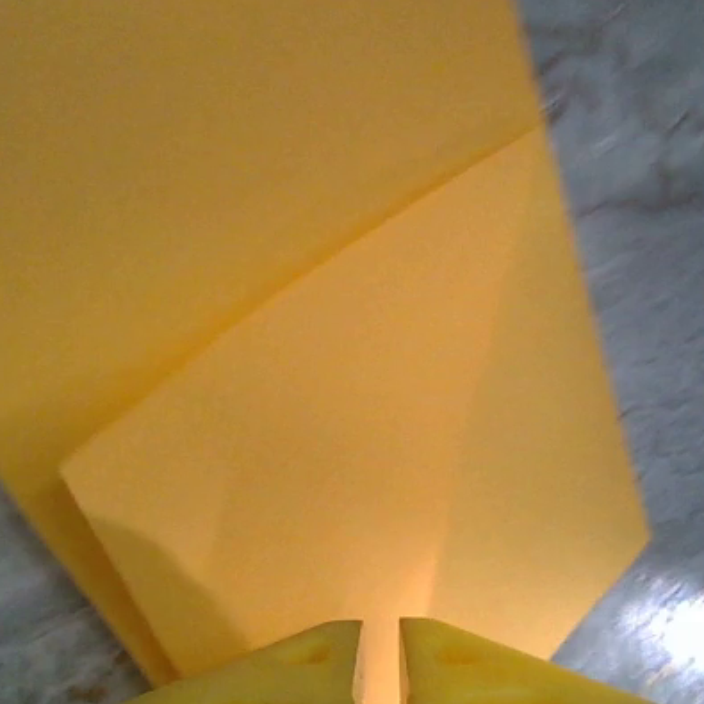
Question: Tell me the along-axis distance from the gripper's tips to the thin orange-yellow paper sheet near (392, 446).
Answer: Still 0.024 meters.

